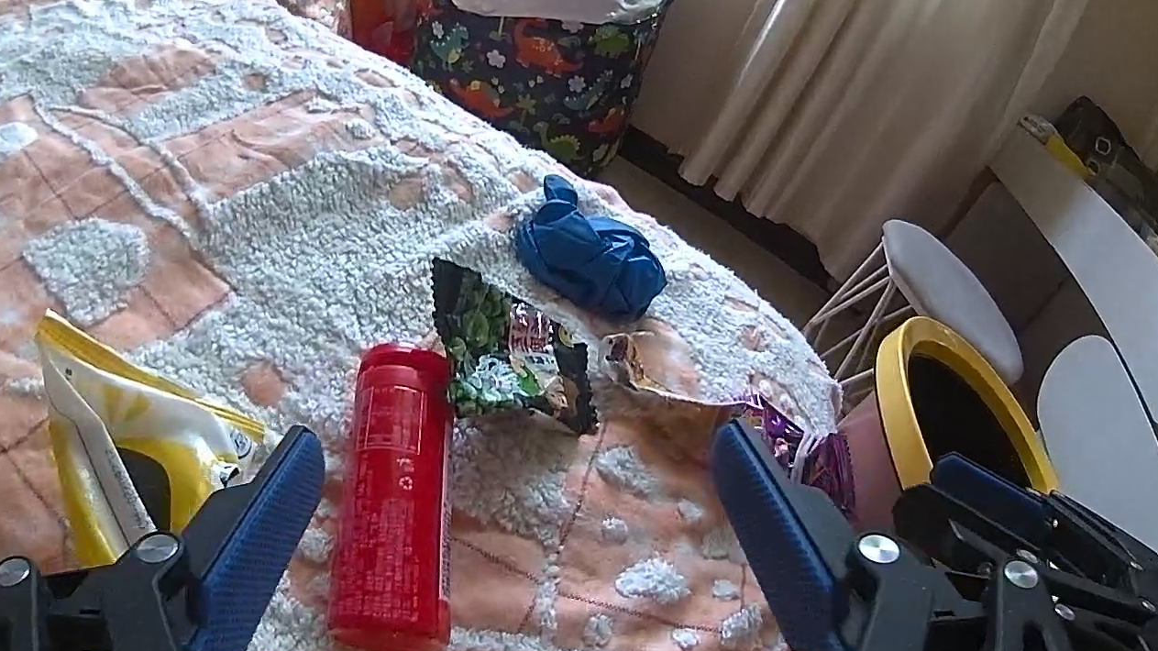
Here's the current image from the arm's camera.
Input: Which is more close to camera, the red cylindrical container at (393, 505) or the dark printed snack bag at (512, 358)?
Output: It looks like the red cylindrical container is nearer.
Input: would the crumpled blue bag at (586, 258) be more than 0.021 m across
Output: yes
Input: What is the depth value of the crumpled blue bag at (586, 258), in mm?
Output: Somewhere near 254 mm.
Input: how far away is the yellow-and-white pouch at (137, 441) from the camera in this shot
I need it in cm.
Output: 11.7 cm from the camera.
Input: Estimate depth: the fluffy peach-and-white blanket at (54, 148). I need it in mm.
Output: Maybe 200 mm.
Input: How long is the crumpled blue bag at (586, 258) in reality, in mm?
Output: 71 mm end to end.
